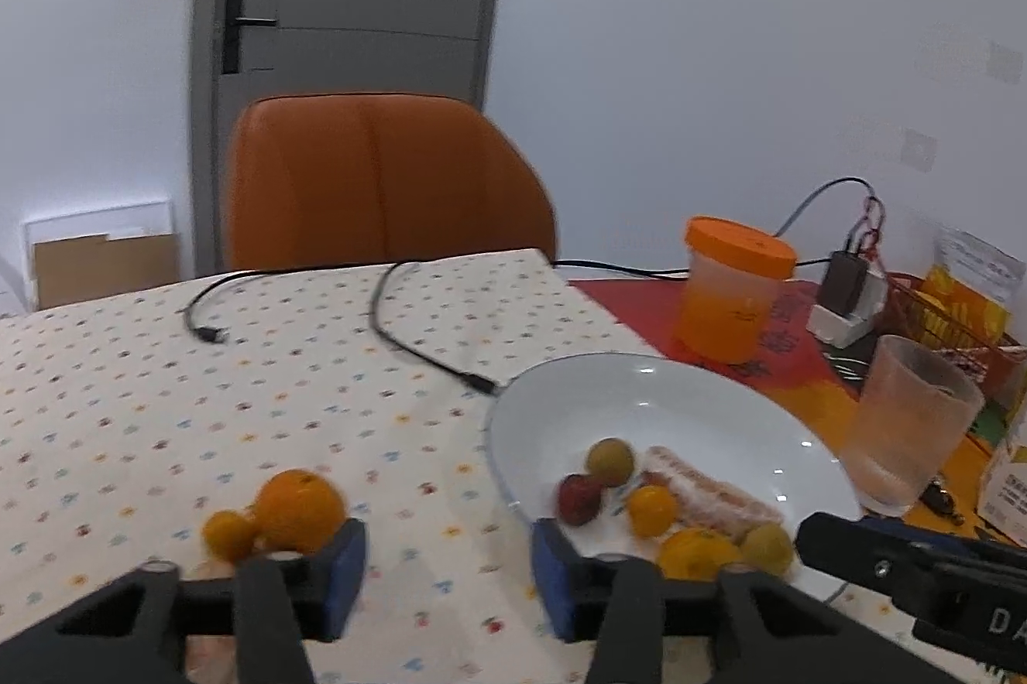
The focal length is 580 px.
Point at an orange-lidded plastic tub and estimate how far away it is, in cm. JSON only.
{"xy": [739, 268], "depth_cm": 40.6}
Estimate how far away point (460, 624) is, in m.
0.223
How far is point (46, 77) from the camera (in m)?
1.085
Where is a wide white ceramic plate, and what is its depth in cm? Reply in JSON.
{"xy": [558, 407], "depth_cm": 32.3}
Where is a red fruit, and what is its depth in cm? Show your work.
Position in the image: (580, 494)
Opposite edges: (579, 474), (579, 526)
Size in pixels = 526 - 474 = 52 px
Real size ≈ 2.5 cm
Distance from the camera = focal length · real size / size in pixels = 580 · 2.5 / 52 = 27.9 cm
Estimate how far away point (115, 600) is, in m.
0.078
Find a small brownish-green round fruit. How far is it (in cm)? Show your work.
Position in the image: (610, 459)
Opposite edges: (594, 445), (628, 479)
Size in pixels = √((628 - 594)² + (479 - 445)²) = 48 px
Real size ≈ 2.5 cm
Distance from the camera = focal length · real size / size in pixels = 580 · 2.5 / 48 = 30.2 cm
